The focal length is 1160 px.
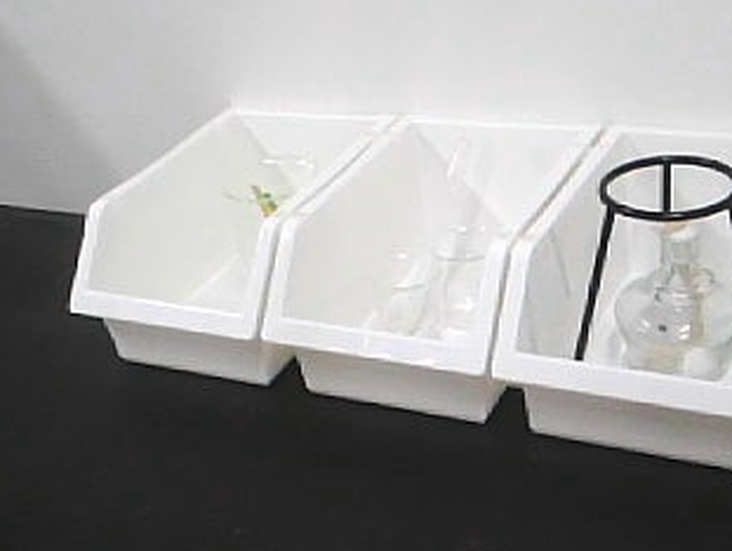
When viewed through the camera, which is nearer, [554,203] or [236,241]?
[554,203]

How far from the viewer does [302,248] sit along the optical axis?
75.0cm

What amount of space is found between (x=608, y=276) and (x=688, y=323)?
58 millimetres

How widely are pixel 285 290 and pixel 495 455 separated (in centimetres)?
16.8

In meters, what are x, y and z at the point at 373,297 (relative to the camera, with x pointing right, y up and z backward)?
(0.005, -0.016, -0.830)

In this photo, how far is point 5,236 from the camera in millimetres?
1072

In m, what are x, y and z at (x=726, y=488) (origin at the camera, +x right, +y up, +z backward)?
(0.195, -0.116, -0.632)

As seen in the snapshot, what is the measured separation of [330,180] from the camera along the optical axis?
80.0 cm

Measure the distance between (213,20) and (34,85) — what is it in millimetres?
214

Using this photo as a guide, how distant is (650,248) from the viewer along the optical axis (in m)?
0.70

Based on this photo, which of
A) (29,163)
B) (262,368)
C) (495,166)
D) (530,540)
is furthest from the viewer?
(29,163)

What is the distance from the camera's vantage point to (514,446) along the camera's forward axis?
69.0 cm

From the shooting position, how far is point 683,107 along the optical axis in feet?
2.56

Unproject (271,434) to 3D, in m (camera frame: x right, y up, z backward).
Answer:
(-0.060, -0.101, -0.737)

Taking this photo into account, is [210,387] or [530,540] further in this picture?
[210,387]

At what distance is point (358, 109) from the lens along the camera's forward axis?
0.90m

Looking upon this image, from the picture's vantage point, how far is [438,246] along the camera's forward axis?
87.8 centimetres

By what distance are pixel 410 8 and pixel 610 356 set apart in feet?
0.95

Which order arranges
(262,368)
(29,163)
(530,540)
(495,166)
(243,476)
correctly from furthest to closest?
1. (29,163)
2. (495,166)
3. (262,368)
4. (243,476)
5. (530,540)

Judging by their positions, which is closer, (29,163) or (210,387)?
(210,387)

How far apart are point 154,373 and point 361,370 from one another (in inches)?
6.80

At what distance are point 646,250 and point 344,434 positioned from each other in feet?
0.70

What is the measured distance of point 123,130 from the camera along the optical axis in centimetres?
101.7
